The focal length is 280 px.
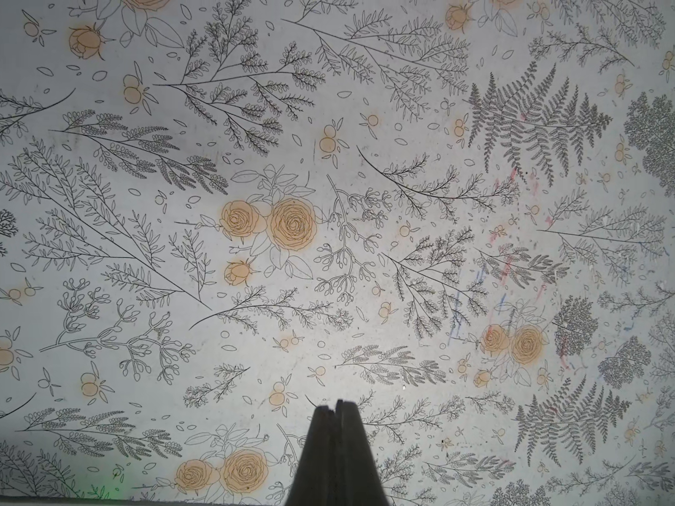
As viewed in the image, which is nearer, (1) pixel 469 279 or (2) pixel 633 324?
(1) pixel 469 279

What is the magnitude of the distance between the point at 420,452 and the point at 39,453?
0.32m

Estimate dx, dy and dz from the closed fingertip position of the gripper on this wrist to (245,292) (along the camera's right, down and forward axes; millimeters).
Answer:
(-72, -22, 131)

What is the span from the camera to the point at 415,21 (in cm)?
23.0

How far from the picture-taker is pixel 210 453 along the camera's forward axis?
0.24m

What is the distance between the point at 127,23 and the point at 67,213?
0.415ft

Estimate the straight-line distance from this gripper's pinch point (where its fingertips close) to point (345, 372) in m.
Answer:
0.17

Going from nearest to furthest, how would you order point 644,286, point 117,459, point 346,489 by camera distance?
point 346,489 < point 117,459 < point 644,286

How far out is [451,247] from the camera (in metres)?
0.26

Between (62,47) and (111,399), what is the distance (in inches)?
9.14

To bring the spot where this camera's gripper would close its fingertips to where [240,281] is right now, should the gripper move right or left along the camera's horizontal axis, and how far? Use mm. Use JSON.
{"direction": "left", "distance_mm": 75}

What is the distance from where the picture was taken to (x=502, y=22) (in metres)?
0.25

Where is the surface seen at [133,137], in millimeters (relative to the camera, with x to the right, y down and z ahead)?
(-143, -76, 197)

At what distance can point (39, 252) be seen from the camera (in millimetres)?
192

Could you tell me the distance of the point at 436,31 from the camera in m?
0.23

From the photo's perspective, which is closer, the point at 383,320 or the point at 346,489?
the point at 346,489

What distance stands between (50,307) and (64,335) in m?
0.02

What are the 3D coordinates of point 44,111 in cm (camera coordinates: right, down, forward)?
(-19.3, -8.7, 18.3)

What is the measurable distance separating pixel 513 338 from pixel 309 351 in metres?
0.21

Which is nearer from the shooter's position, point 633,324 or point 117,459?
point 117,459

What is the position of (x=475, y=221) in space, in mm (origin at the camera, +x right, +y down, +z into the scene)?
(126, -27, 264)

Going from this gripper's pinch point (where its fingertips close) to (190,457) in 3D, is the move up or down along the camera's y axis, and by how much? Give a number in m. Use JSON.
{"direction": "down", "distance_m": 0.108}

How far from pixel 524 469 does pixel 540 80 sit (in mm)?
373

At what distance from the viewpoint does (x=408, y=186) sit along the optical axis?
24.6cm

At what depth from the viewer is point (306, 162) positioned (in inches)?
8.85

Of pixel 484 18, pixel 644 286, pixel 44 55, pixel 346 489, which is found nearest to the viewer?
pixel 346 489

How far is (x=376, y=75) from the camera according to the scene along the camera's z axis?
0.23m
